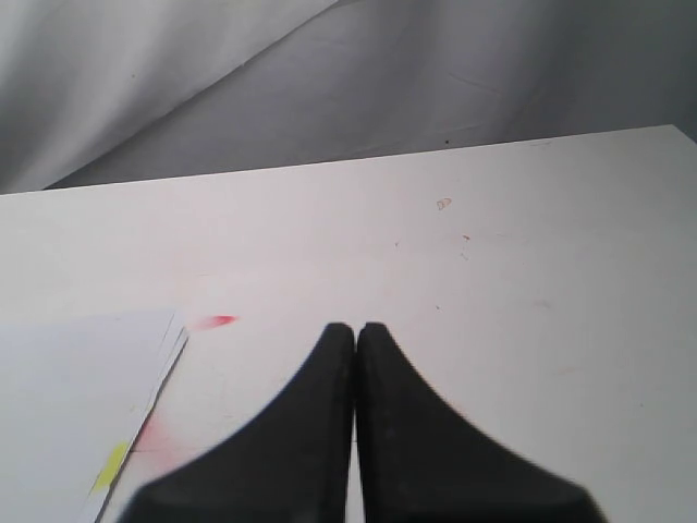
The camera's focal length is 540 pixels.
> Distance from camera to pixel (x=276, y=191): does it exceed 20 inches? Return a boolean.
true
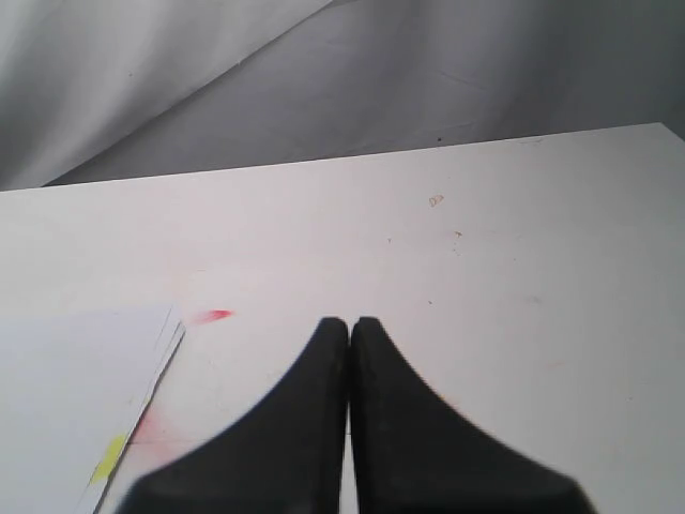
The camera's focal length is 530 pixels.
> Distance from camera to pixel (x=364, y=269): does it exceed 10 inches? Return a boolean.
true
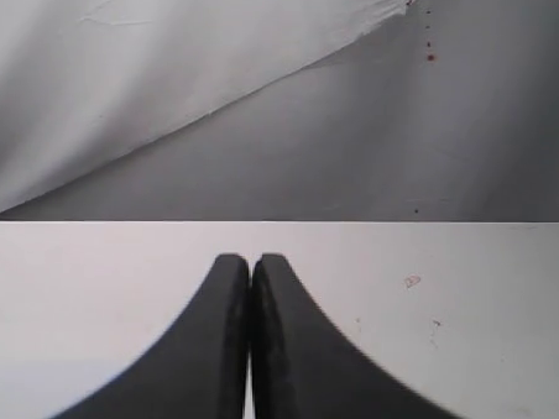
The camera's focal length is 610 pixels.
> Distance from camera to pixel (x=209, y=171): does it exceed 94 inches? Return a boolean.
false
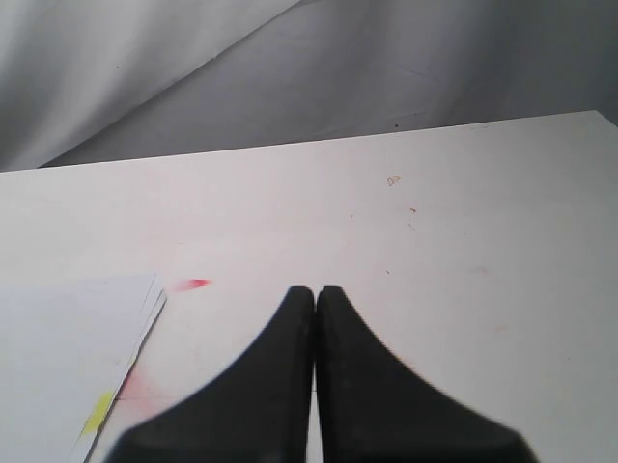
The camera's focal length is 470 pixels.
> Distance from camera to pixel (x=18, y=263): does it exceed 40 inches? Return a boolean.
false
